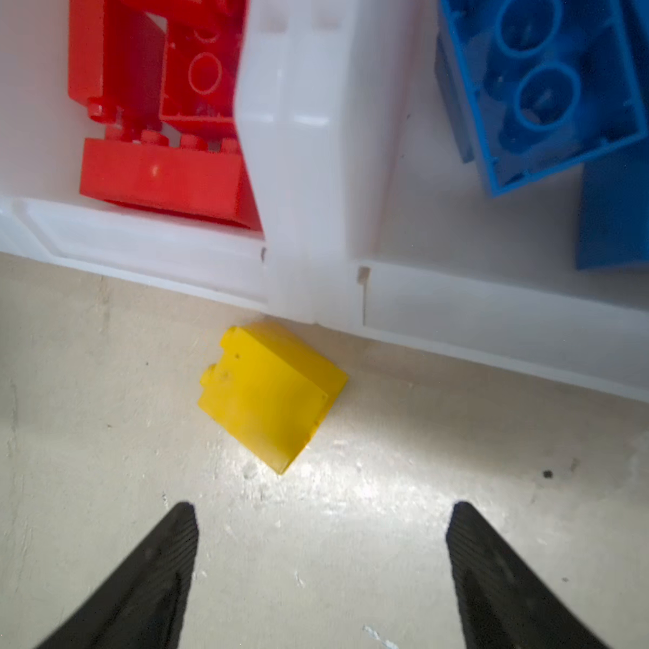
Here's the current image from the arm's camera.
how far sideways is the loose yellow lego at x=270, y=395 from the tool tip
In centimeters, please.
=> left 1.8 cm
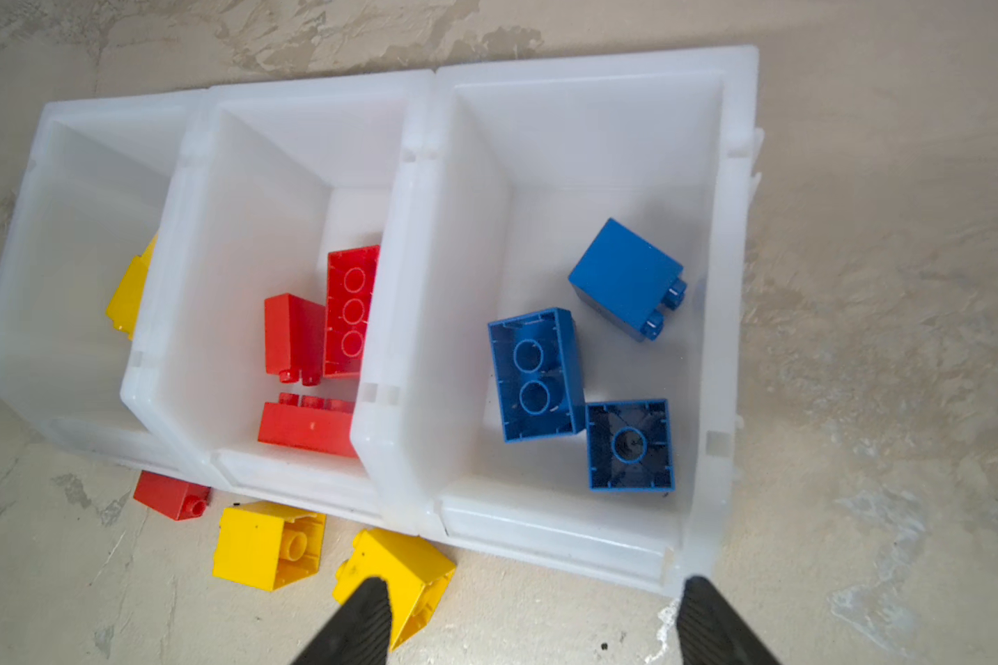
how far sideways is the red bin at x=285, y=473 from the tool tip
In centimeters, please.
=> left 11.9 cm
